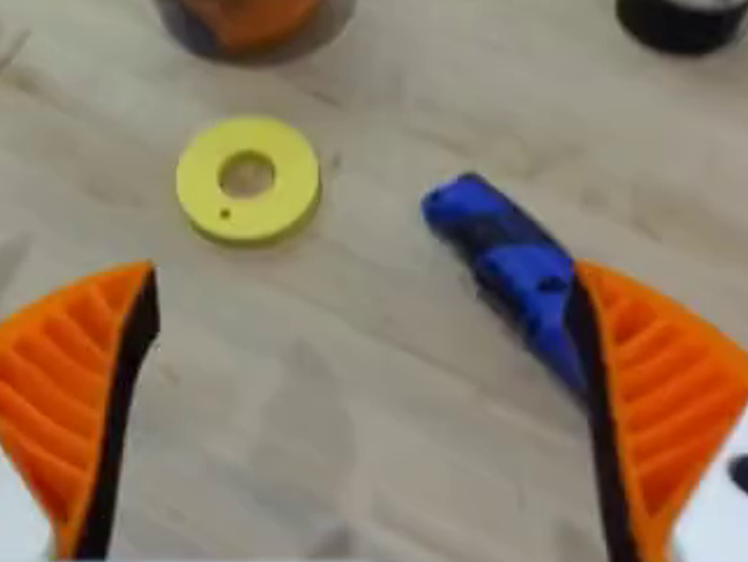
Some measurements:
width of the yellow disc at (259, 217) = 8.8 cm
